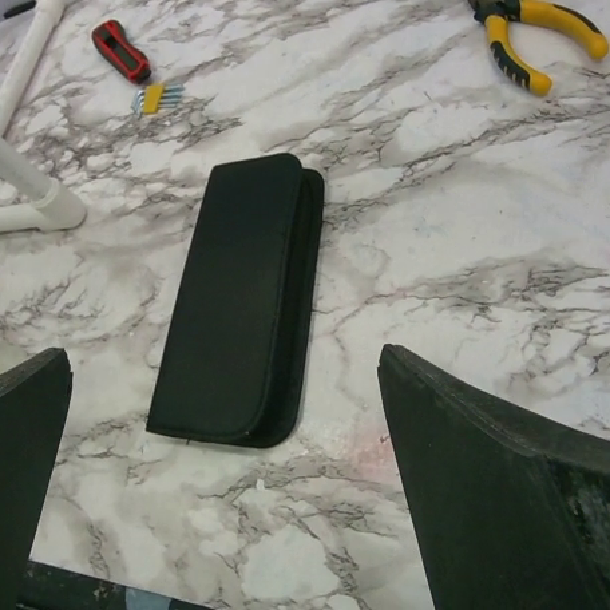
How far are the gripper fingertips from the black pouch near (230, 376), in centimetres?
roughly 19.7 cm
